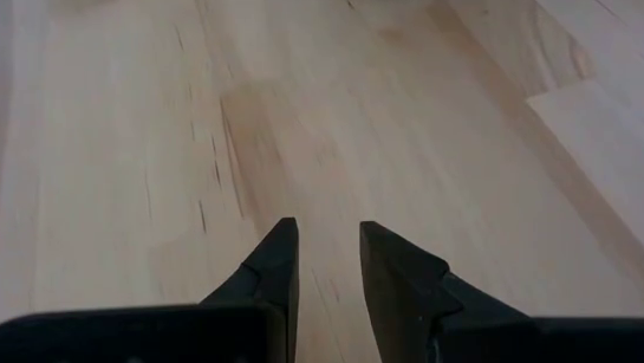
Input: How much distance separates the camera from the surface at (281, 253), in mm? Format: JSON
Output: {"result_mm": 81}
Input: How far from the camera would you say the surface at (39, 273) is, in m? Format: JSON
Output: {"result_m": 0.157}
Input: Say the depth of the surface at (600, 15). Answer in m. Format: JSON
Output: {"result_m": 0.208}
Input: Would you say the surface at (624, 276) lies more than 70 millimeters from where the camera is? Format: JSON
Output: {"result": true}
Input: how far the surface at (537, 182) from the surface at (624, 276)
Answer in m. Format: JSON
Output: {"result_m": 0.045}
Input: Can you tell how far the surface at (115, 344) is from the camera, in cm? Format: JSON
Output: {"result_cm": 3.6}
